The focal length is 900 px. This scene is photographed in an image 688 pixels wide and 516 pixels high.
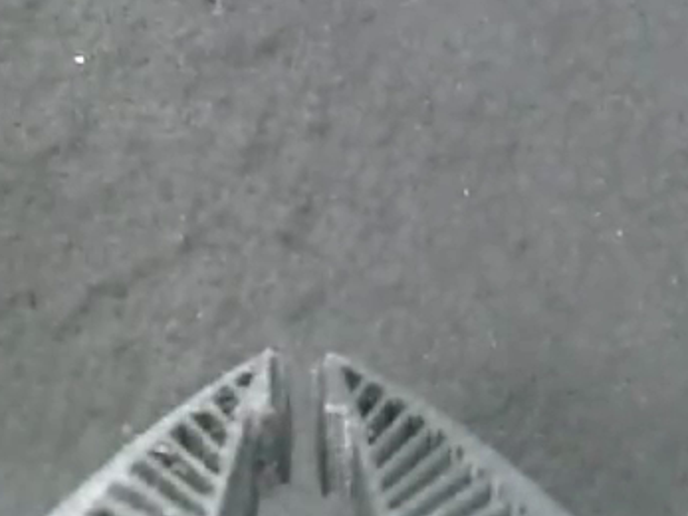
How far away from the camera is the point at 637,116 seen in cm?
18.3

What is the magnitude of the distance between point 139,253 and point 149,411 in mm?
31

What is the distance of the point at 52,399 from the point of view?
6.67 inches

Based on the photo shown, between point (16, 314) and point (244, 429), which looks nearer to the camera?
point (244, 429)

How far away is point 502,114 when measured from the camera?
18.4 cm

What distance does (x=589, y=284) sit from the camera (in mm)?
173

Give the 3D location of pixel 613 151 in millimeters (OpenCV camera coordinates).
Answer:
(55, -21, 181)

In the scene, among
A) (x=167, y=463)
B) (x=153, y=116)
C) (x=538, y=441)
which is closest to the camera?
(x=167, y=463)

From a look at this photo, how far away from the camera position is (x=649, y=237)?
6.90 inches

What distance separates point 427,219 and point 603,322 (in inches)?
1.55

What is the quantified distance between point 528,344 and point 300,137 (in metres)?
0.062

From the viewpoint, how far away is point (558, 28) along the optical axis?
18.9 cm

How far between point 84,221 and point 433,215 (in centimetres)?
6.9

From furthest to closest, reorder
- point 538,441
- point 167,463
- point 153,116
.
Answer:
point 153,116 > point 538,441 > point 167,463

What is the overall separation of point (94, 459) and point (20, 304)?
0.110 ft

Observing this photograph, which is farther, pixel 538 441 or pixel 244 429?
pixel 538 441

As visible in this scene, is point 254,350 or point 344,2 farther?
point 344,2

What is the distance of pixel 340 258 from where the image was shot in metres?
0.176

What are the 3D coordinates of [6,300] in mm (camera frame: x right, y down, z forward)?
(-65, 8, 175)

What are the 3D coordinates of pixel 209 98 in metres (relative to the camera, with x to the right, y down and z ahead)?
(-0.028, -0.033, 0.187)

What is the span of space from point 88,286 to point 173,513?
0.287 ft

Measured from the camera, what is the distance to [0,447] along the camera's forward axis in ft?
0.549

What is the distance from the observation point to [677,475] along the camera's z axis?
6.37 inches
